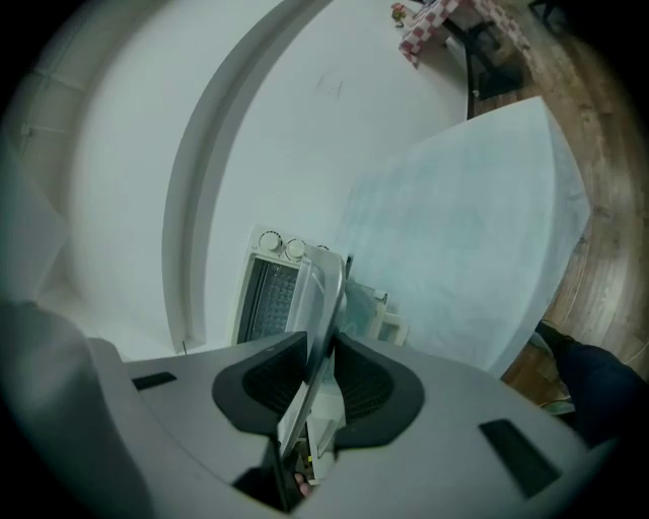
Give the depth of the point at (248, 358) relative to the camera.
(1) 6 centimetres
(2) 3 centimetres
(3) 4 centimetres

(1)

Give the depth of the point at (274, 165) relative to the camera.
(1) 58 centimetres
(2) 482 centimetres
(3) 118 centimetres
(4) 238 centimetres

(1)

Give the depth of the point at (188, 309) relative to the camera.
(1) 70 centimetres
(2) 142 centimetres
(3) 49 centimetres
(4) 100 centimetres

(1)

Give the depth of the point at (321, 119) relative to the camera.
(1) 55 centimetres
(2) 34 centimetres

(1)

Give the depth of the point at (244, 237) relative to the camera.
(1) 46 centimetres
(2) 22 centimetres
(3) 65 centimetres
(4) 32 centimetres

(3)

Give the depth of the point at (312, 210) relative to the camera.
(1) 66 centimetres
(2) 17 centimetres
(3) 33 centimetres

(1)

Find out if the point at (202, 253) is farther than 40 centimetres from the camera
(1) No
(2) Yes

(2)

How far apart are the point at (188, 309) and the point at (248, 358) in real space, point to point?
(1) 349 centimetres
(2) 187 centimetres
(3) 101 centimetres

(3)

